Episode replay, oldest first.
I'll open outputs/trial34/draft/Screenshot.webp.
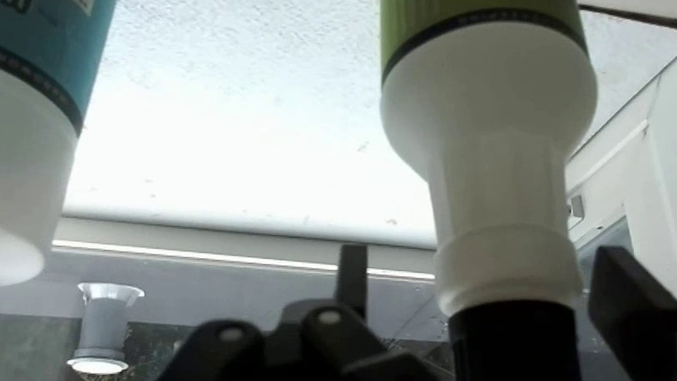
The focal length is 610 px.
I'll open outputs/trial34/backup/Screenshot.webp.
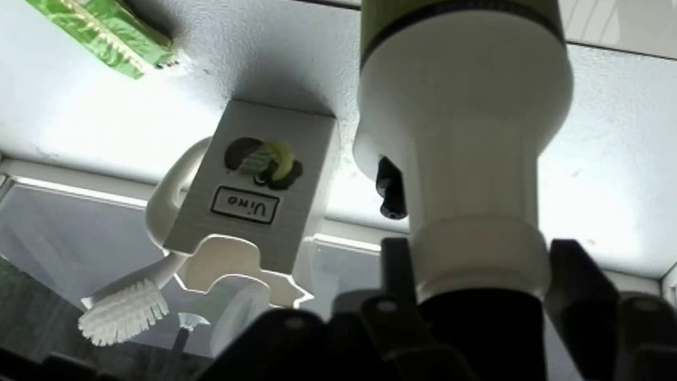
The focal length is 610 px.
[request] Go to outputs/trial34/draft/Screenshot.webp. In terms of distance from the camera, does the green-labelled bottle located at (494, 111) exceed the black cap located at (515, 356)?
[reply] yes
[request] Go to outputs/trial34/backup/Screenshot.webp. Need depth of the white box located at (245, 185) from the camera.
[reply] The picture puts the white box located at (245, 185) at a depth of 548 millimetres.
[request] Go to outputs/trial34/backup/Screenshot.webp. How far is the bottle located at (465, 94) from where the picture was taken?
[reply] The range from the camera to the bottle located at (465, 94) is 163 millimetres.
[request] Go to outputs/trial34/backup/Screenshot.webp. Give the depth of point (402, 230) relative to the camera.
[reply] Relative to the camera, point (402, 230) sits at a depth of 740 millimetres.
